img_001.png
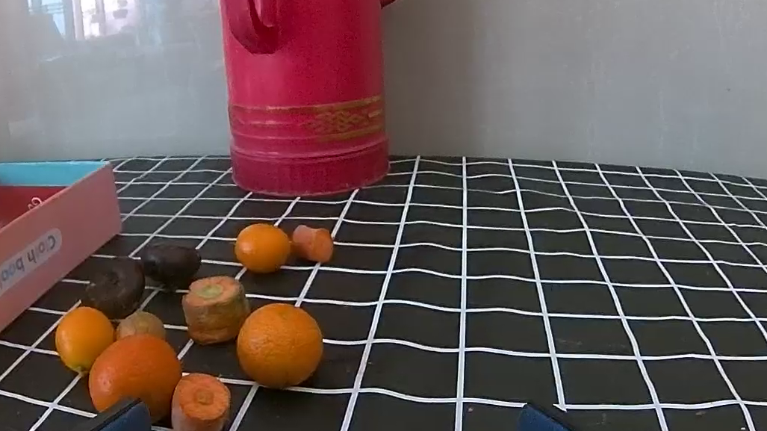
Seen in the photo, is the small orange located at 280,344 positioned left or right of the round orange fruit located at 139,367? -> Right
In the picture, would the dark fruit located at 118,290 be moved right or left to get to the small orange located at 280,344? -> Right
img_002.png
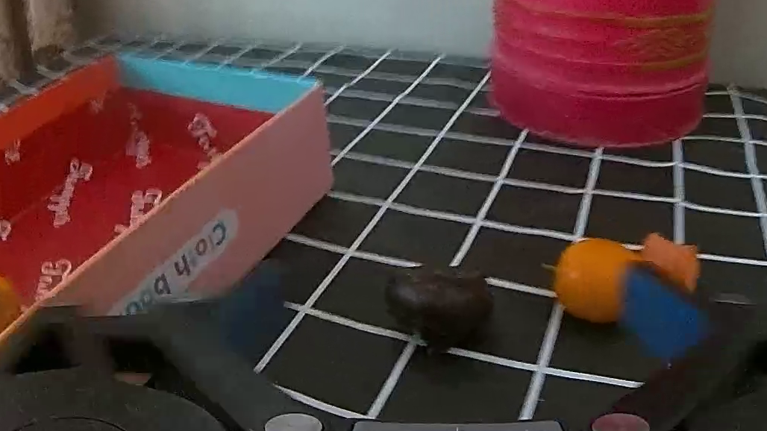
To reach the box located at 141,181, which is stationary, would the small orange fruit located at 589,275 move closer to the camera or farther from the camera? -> Farther
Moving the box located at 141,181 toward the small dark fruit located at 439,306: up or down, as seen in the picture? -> Down
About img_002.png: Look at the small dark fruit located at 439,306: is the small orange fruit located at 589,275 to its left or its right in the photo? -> Right
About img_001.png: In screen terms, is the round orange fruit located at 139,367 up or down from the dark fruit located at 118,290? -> Down
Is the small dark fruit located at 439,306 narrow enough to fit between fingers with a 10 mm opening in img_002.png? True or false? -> False
